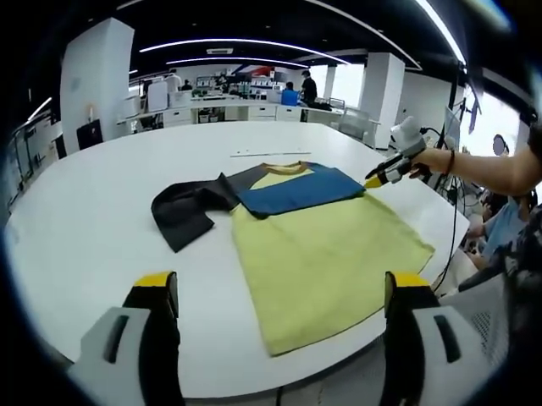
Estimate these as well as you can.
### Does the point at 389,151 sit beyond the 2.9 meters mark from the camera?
Yes

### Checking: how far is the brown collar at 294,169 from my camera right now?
0.50 meters

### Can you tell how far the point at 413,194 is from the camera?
0.49 meters

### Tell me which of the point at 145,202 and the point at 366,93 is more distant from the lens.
The point at 366,93

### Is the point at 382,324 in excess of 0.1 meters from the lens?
Yes

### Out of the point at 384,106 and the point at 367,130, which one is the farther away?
The point at 384,106

